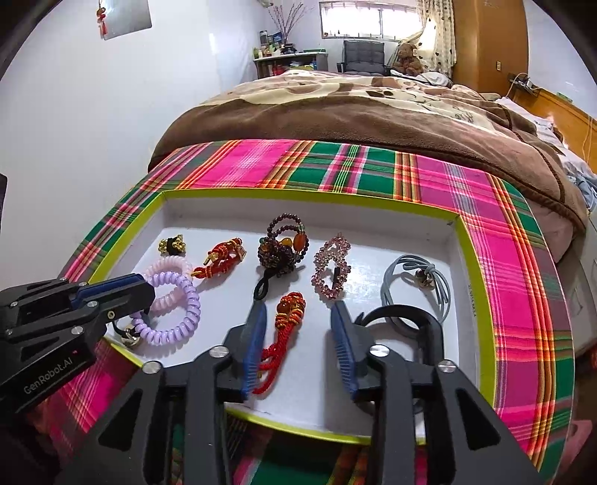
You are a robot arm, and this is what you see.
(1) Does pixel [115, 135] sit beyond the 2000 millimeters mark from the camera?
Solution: no
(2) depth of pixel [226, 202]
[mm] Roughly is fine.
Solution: 197
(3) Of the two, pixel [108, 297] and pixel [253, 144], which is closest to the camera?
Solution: pixel [108, 297]
